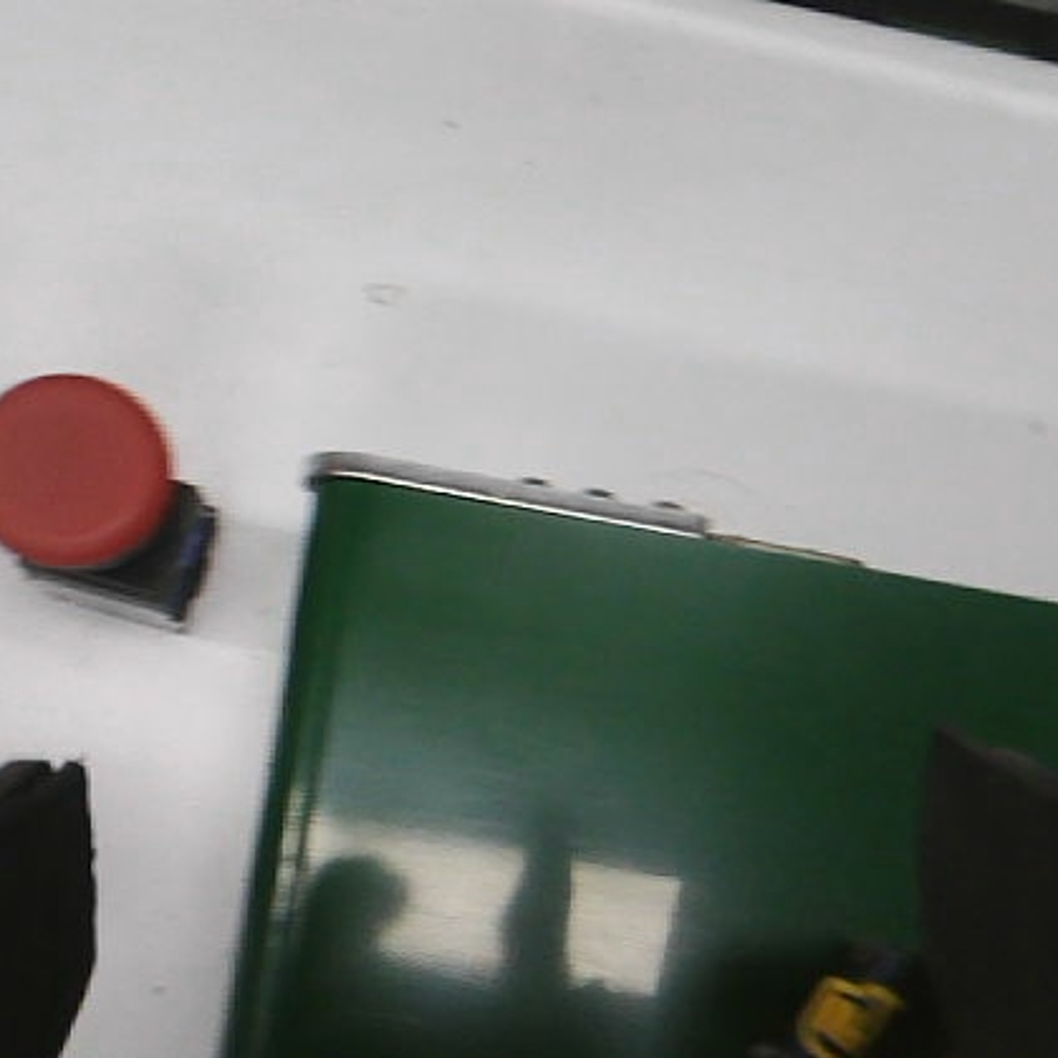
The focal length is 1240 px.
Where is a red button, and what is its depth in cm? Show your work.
Location: (66, 465)
Endpoints: (69, 374), (69, 566)
Size in the image = 566 - 374 = 192 px
Real size: about 3.7 cm
Depth = focal length * real size / size in the image = 1240 * 3.7 / 192 = 23.9 cm
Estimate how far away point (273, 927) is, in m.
0.224
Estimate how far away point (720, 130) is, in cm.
35.8
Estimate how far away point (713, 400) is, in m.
0.335
